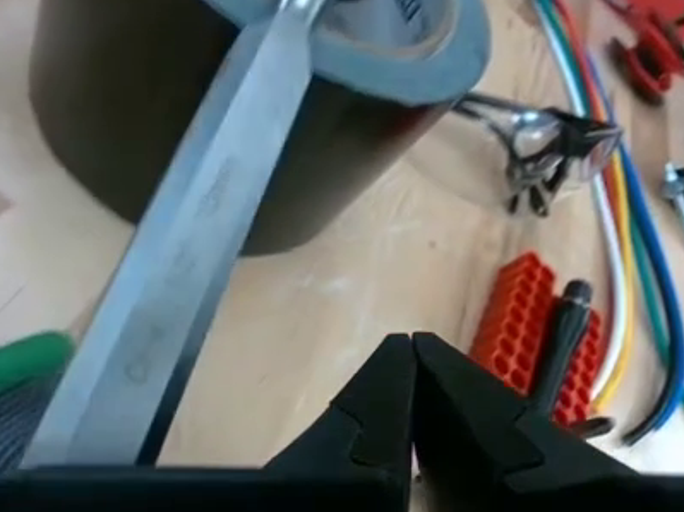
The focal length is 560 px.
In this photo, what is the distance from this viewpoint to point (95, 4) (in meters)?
0.110

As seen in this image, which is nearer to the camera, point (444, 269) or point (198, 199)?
point (198, 199)

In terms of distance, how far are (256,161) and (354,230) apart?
0.114m

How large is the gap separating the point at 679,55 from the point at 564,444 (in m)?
0.453

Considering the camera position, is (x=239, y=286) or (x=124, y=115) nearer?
(x=124, y=115)

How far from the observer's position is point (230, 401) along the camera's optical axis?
0.473ft

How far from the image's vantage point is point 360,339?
0.579ft

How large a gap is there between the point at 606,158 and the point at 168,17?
0.220 m

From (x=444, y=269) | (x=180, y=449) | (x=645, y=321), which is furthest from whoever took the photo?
(x=645, y=321)

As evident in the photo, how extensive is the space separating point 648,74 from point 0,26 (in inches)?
17.40

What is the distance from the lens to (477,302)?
0.703 feet

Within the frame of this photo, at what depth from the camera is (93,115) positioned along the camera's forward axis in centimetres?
12.9

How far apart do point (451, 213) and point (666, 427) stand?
0.138m

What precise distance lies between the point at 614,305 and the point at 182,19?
9.36 inches

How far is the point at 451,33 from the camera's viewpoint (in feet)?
0.459

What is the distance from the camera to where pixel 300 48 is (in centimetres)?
9.5

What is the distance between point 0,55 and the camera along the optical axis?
0.505 feet

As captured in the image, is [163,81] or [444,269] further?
[444,269]

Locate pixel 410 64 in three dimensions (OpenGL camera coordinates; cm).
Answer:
(1.5, 4.2, -12.2)

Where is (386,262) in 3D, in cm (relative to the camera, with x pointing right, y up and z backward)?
(1.6, -0.2, -19.8)

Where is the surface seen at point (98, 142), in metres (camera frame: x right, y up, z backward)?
(-0.059, 0.027, -0.134)

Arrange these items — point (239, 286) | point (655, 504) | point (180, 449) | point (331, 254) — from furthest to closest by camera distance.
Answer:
point (331, 254)
point (239, 286)
point (180, 449)
point (655, 504)

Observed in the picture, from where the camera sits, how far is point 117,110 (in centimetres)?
12.3
